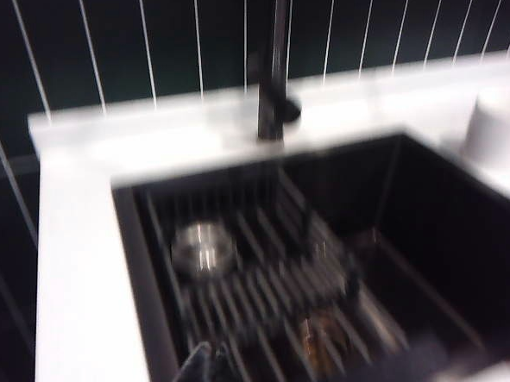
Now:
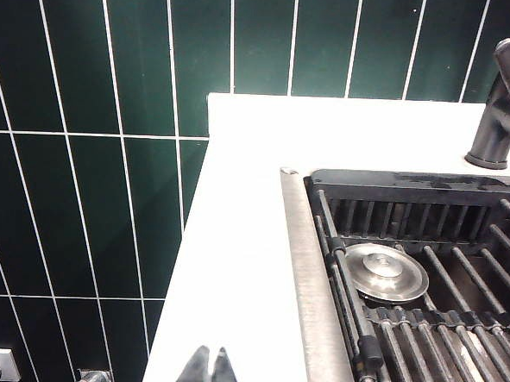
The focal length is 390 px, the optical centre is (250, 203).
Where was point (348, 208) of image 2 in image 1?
[174, 201]
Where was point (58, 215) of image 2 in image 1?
out of view
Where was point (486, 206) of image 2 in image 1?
[269, 175]
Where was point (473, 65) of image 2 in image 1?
[249, 57]
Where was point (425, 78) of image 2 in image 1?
[215, 72]
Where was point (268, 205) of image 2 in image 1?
[104, 220]
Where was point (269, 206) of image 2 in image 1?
[105, 221]
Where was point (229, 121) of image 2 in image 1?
[53, 136]
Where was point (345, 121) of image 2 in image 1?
[160, 118]
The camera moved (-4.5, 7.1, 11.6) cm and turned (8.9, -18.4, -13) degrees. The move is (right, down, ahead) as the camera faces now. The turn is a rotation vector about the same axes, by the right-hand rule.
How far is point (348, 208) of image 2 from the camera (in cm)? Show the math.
Same point in image 1: (174, 201)
Lens distortion: small
Without the rotation = (174, 201) rotated by (-8.9, 18.4, 13) degrees = (295, 259)
Shift in x = 295 − 348 = -53 px
Pixels from centre = 295 − 250 = 45 px
Depth = (focal length × move right − pixels from centre × move ahead) / shift = (390 × (-4.5) − 45 × 11.6) / (-53) = (-1755 − 522) / (-53) = -2277 / (-53) = 43.0 cm
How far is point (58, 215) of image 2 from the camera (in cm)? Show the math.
Same point in image 1: out of view, so can't triangulate
Estimated depth ≈ 61.9 cm
